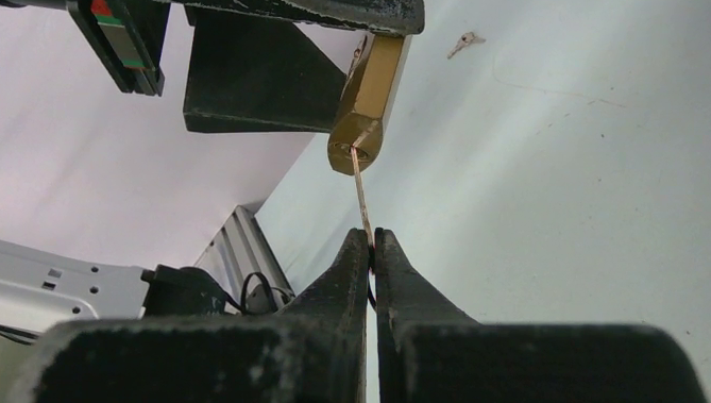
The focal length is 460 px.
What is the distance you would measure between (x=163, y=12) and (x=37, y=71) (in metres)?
0.520

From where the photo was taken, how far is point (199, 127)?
0.192 metres

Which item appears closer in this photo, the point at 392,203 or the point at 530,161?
the point at 530,161

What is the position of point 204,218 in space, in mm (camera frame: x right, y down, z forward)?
(-232, 26, 718)

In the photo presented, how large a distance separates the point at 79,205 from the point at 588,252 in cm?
63.3

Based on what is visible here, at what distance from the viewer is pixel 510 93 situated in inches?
16.16

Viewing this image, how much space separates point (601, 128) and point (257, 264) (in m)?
0.426

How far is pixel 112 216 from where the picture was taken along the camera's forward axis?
26.06 inches

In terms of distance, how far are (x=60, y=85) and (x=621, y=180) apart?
62.0 cm

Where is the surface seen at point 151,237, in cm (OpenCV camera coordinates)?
(-30.5, 5.4, 69.7)

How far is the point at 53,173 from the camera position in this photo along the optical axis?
1.998ft

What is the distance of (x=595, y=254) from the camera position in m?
0.285

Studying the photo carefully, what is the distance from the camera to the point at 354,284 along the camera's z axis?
0.321 ft

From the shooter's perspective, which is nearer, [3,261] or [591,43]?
[3,261]

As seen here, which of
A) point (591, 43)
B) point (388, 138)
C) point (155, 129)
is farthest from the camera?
point (155, 129)

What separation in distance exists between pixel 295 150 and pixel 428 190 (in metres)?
0.351

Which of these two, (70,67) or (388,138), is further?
(70,67)

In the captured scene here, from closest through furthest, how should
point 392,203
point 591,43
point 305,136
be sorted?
point 591,43 < point 392,203 < point 305,136

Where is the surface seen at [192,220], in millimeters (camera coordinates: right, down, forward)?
(-248, 29, 712)

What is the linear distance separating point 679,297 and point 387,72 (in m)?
0.220

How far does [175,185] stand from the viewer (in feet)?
2.229

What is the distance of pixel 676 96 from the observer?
0.293m

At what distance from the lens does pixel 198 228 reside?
0.720m
